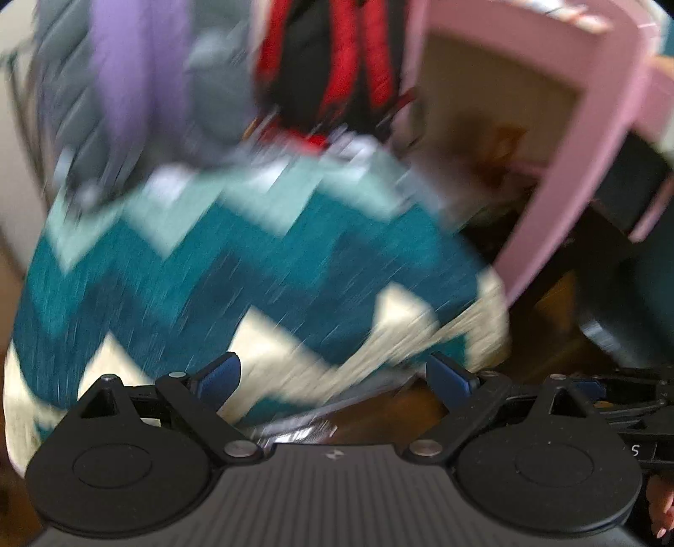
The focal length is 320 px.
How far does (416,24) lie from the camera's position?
1.449 ft

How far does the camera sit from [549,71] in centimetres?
27.6

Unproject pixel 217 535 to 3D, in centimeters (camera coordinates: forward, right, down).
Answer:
(3.5, -1.8, 4.0)

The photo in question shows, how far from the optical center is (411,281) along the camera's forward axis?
348mm

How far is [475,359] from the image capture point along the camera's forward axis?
452 mm

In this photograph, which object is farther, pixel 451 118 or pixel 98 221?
pixel 451 118

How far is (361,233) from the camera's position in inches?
15.39

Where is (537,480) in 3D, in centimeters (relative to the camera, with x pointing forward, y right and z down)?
(4.1, 3.9, 3.8)

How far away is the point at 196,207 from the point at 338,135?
284 mm

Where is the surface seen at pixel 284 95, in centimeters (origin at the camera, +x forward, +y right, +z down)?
(45.8, -7.9, -30.8)

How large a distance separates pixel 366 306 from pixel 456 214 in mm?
424

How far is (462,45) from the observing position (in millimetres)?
558

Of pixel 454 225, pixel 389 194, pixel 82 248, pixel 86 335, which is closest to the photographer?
pixel 86 335

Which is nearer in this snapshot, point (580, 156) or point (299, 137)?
point (580, 156)

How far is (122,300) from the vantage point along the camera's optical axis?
0.279 m

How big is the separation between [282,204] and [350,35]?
1.086 feet

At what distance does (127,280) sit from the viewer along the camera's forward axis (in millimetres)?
296

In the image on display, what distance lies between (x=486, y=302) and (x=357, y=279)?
180 millimetres

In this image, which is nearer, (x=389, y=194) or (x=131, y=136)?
(x=131, y=136)

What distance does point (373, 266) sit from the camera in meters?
0.357

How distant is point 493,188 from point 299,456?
89.1cm

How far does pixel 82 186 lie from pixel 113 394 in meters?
0.441

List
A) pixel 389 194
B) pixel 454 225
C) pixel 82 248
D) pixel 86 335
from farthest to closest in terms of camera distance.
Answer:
pixel 454 225
pixel 389 194
pixel 82 248
pixel 86 335
